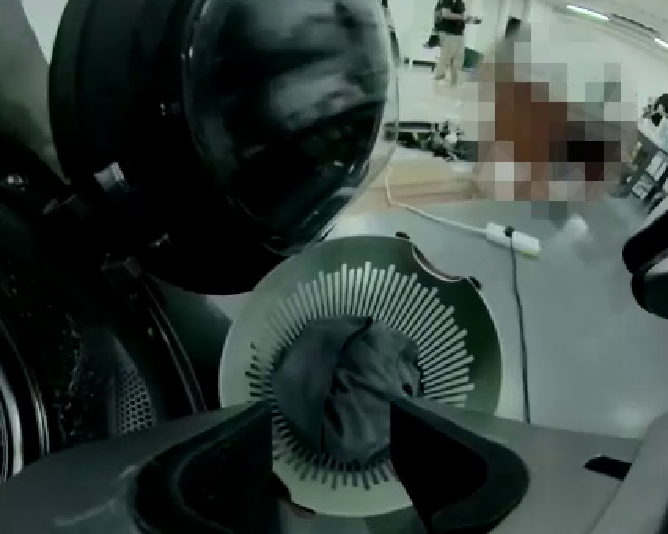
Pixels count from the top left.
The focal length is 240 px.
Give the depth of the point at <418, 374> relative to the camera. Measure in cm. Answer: 38.2
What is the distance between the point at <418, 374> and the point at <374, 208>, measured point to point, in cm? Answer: 72.8
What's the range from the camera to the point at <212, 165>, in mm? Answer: 149
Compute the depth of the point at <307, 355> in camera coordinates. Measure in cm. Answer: 36.9
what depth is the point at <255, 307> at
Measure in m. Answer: 0.309
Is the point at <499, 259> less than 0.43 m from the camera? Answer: Nope.
